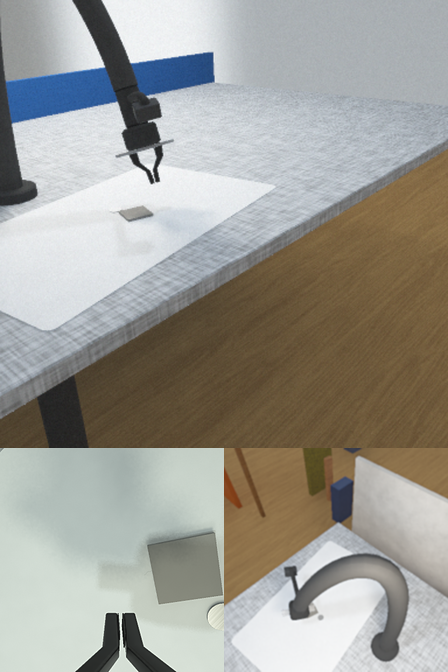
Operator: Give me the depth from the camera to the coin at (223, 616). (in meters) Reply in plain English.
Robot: The coin at (223, 616) appears at a camera distance of 0.182 m.
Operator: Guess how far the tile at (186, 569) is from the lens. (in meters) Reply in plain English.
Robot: The depth of the tile at (186, 569) is 0.173 m.
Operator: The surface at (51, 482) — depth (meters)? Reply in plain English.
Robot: The depth of the surface at (51, 482) is 0.174 m.
